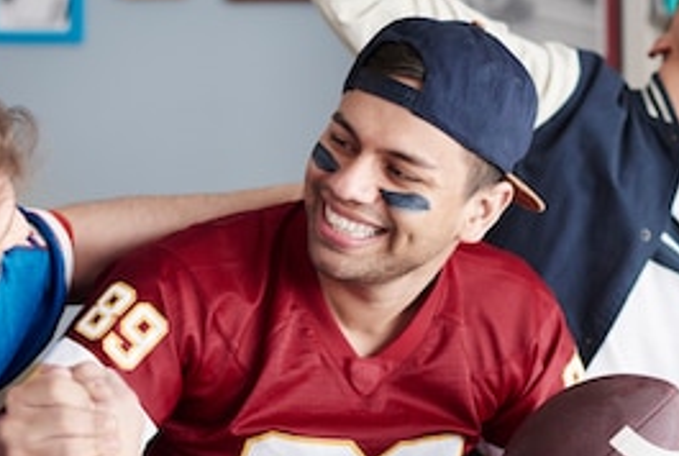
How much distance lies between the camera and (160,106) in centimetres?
471

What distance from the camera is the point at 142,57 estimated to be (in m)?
4.72

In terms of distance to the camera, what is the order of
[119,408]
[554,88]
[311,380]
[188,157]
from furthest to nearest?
[188,157]
[554,88]
[311,380]
[119,408]

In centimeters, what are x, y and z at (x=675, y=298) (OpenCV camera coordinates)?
(45, 9, 268)

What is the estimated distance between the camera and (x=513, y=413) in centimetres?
221

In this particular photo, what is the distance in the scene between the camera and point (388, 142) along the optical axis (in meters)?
2.07

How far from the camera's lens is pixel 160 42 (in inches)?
185

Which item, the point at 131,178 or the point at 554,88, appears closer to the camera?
the point at 554,88

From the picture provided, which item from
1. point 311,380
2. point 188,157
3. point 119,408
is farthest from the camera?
point 188,157

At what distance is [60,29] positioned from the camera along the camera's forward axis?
474 centimetres

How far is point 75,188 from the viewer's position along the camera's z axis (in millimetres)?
4757

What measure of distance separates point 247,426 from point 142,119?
274 centimetres

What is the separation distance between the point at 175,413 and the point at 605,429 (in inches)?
17.4

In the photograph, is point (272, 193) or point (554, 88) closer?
point (272, 193)

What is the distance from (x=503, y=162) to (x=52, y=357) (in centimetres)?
52

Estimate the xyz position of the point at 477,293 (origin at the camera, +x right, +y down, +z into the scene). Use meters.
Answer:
(0.15, 0.07, 2.21)

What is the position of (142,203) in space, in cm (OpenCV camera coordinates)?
(-21, -3, 222)

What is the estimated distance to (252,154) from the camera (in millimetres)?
4631

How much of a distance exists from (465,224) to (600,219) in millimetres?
553

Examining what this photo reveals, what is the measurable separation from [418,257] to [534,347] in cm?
22

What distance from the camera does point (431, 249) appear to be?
6.85ft

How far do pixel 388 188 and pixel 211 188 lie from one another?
8.61 feet
